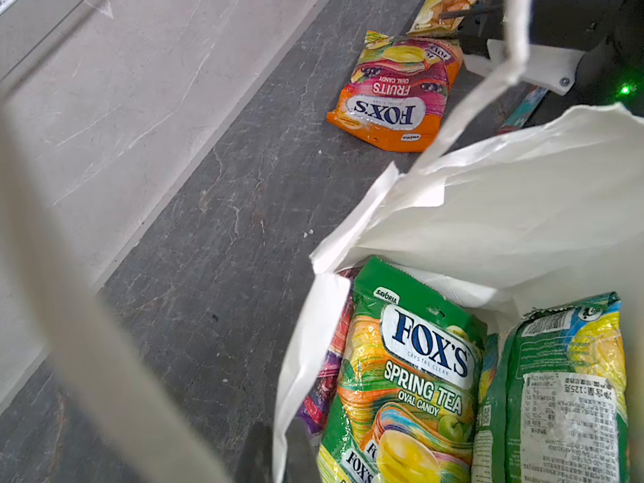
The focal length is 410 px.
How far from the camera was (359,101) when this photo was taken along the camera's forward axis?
491 mm

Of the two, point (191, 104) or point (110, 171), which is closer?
point (110, 171)

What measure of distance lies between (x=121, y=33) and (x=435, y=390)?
0.47m

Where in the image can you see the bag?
(580, 199)

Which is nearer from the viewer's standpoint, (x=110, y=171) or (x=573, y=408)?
(x=573, y=408)

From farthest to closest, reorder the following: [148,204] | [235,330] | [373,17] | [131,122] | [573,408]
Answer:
1. [373,17]
2. [148,204]
3. [131,122]
4. [235,330]
5. [573,408]

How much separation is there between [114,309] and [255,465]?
470 mm

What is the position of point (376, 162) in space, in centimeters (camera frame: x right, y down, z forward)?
(5.9, -8.6, 47.4)

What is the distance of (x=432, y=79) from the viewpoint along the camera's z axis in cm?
46.6

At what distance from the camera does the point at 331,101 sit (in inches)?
21.25

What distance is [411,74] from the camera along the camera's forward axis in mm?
474

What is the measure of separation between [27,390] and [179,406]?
0.21 metres

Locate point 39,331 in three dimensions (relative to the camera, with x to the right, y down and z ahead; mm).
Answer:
(-345, 102, 468)

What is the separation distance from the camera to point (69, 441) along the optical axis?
0.41m

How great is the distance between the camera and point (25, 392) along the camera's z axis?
456 millimetres

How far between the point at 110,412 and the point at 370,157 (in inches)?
15.00

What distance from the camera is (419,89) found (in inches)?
18.33

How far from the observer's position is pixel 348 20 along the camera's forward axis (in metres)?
0.61
